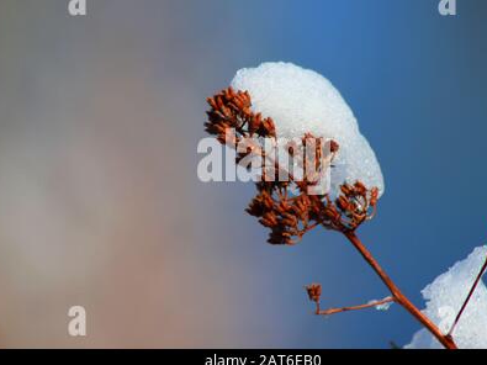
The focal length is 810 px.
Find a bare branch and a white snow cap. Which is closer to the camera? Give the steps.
Bare branch: at (477, 278), depth ≈ 15.8 cm
White snow cap: at (312, 116), depth ≈ 17.8 cm
Comparison: 15.8 < 17.8
Answer: bare branch
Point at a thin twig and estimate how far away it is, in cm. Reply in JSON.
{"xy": [400, 292], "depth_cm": 15.7}
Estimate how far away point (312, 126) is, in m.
0.177
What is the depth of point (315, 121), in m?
0.178
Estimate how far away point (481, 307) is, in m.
0.177
